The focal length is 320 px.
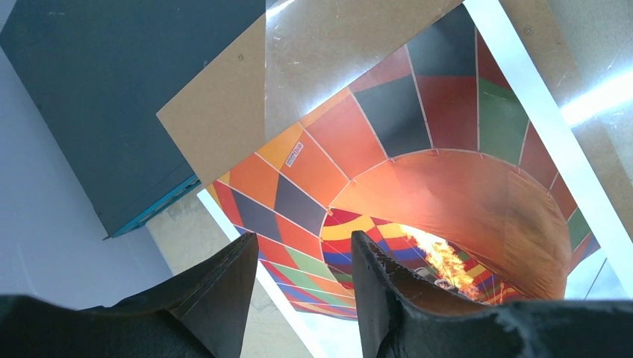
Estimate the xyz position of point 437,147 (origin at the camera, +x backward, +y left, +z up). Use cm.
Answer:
(-23.2, -8.4, 2.5)

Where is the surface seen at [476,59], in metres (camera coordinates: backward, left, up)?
(-0.202, -0.099, 0.078)

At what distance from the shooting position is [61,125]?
0.392 meters

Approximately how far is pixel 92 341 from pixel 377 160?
0.735 feet

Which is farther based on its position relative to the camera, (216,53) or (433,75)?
(216,53)

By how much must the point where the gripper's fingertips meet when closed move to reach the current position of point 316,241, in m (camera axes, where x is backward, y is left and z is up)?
(-0.150, -0.004, -0.030)

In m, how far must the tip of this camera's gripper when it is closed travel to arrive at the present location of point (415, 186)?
0.130

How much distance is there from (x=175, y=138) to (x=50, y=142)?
0.818 ft

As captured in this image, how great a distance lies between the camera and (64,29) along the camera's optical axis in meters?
0.347

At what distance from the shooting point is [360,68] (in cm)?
23.1

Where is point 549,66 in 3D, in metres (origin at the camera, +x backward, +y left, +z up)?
(-0.192, -0.139, 0.070)

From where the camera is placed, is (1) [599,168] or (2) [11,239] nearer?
(1) [599,168]

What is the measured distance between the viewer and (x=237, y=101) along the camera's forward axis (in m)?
0.274

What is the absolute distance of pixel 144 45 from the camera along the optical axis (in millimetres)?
308

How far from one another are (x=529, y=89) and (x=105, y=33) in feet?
1.262

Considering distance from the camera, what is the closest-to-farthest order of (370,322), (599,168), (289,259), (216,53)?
(370,322) < (599,168) < (216,53) < (289,259)

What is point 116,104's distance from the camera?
0.344m

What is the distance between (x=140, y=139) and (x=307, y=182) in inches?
7.76

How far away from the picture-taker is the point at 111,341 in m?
0.047

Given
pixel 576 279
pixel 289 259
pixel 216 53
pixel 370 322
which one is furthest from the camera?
pixel 289 259

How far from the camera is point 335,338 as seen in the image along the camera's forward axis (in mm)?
334

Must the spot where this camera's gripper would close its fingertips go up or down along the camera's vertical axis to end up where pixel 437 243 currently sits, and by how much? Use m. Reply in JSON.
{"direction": "down", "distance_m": 0.025}

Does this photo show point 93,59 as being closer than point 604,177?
No

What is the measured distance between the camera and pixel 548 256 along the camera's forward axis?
0.231 m

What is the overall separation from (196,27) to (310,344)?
0.334 metres

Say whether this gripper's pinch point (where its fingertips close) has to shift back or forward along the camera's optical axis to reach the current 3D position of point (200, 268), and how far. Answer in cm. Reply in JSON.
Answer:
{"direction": "back", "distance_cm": 5.2}

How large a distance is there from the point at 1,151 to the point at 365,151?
1.435 feet
